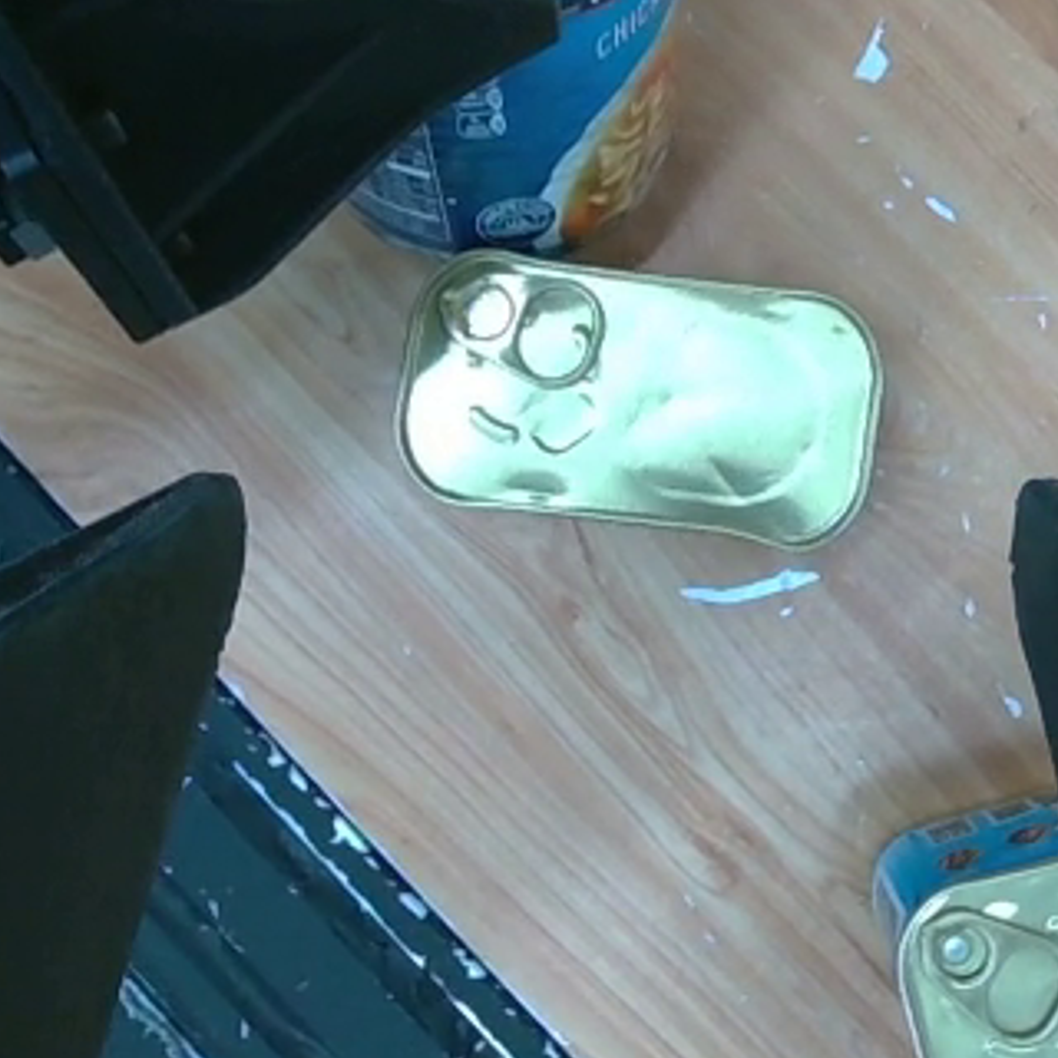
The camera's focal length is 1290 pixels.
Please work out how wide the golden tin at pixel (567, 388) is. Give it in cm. The real-world width of the golden tin at pixel (567, 388) is close to 5.1 centimetres.
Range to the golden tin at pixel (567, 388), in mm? The golden tin at pixel (567, 388) appears at a camera distance of 275 millimetres.
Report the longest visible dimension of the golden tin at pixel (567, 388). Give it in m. The estimate for the length of the golden tin at pixel (567, 388) is 0.100 metres.
